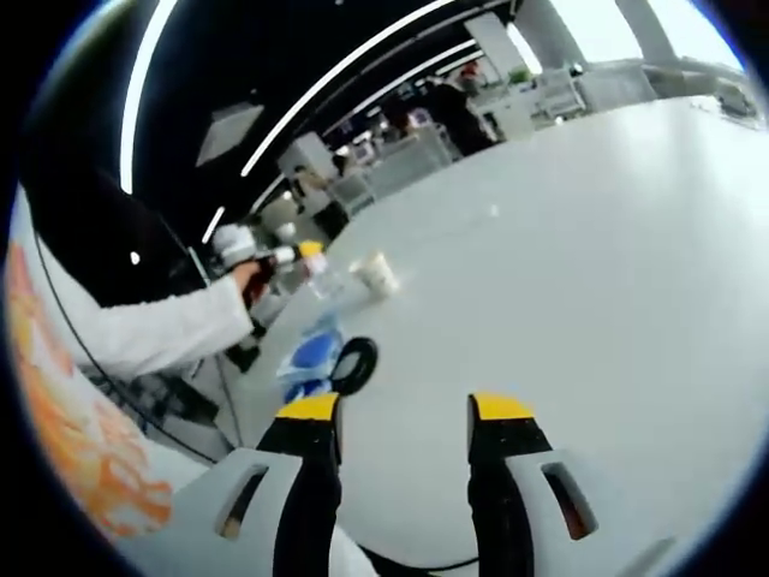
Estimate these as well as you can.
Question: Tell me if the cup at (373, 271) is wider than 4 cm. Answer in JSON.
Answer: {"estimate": true}

